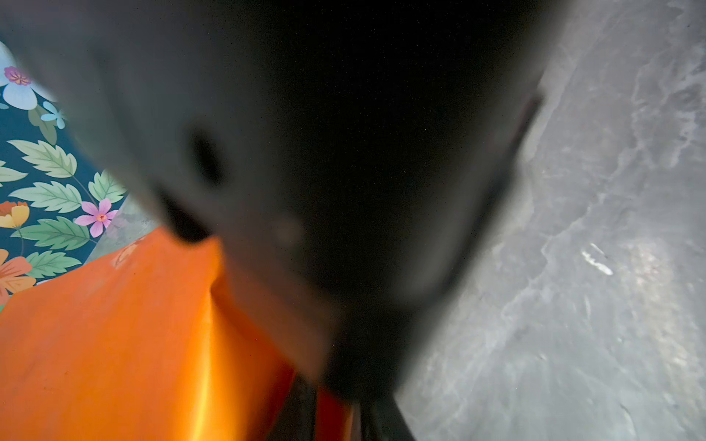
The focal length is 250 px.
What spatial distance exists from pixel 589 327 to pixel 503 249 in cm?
4.1

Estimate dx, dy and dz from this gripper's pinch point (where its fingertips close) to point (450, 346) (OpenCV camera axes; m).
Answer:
(0.054, 0.004, 0.024)

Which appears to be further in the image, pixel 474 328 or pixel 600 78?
pixel 600 78

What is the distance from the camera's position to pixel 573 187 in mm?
124

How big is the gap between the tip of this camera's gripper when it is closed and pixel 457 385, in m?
0.059

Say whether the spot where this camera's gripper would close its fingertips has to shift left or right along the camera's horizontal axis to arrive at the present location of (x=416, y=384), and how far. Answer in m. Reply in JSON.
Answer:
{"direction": "right", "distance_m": 0.038}

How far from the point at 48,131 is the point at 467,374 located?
618 millimetres

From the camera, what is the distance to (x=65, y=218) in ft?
1.301

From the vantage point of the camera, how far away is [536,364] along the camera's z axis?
0.334 feet

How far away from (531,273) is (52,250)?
598 mm

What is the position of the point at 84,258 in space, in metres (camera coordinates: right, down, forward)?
(-0.423, 0.055, 0.412)

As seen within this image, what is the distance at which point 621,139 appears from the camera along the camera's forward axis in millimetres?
124

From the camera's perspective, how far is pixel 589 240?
0.112 m

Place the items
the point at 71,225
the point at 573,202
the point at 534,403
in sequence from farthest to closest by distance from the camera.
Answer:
the point at 71,225 → the point at 573,202 → the point at 534,403

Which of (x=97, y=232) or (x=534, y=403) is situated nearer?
(x=534, y=403)

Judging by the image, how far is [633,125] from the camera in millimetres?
125

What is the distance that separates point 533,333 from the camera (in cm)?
10.6

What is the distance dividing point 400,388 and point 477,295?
56 millimetres

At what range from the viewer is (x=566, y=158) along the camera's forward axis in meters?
0.132

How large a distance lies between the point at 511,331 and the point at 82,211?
594mm

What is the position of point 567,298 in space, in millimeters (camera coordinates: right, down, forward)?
(99, 30, 106)

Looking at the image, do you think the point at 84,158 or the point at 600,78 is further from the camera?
the point at 84,158

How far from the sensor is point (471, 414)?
104mm

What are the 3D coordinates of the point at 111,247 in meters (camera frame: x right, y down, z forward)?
(-0.332, 0.033, 0.363)

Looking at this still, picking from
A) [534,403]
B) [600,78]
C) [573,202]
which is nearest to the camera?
[534,403]

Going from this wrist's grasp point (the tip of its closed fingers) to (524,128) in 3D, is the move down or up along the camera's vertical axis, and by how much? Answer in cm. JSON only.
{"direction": "up", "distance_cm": 10.5}
